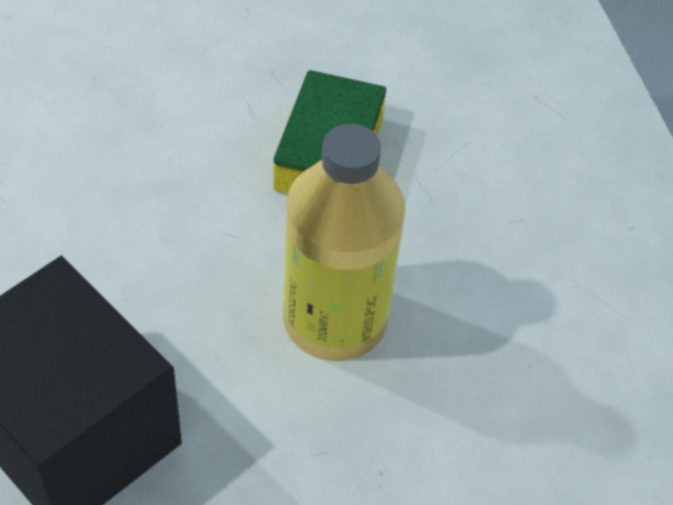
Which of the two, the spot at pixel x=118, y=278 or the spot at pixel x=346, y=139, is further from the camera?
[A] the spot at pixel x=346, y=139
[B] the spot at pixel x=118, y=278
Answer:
[B] the spot at pixel x=118, y=278
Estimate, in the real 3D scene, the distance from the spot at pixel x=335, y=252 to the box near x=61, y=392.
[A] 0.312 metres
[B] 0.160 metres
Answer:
[B] 0.160 metres
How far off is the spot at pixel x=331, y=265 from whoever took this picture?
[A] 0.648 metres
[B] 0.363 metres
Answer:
[A] 0.648 metres
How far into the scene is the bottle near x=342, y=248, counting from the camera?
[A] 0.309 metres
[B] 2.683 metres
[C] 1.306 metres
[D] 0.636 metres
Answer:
[D] 0.636 metres
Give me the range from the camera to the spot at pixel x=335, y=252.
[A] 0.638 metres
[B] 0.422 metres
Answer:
[A] 0.638 metres
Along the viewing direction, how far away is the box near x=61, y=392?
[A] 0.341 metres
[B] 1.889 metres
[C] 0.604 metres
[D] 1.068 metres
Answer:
[C] 0.604 metres
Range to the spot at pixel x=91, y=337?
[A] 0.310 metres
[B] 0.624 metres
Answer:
[B] 0.624 metres
